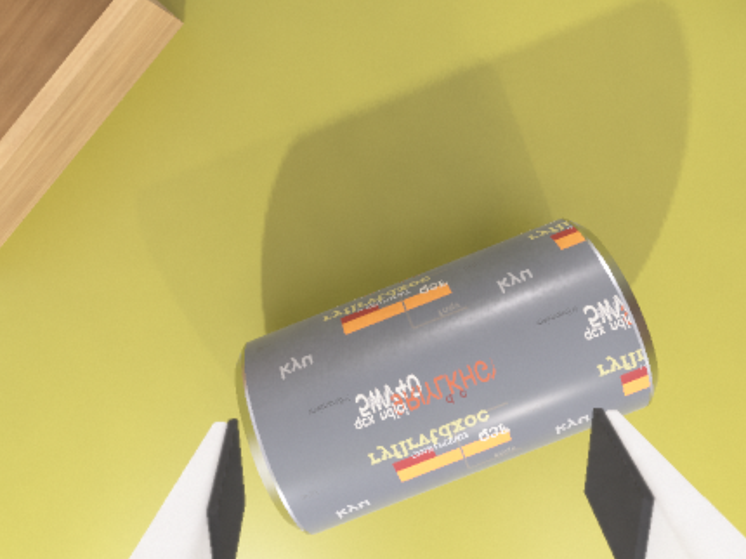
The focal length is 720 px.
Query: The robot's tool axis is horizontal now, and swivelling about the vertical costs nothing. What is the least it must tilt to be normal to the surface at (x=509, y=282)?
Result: about 36 deg
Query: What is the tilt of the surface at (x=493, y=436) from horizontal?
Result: about 22 deg
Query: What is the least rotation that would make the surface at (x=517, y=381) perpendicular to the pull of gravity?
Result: about 4 deg
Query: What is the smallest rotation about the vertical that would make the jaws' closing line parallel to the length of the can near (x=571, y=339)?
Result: about 20 deg
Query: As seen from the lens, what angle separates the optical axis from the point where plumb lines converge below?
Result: about 13 deg
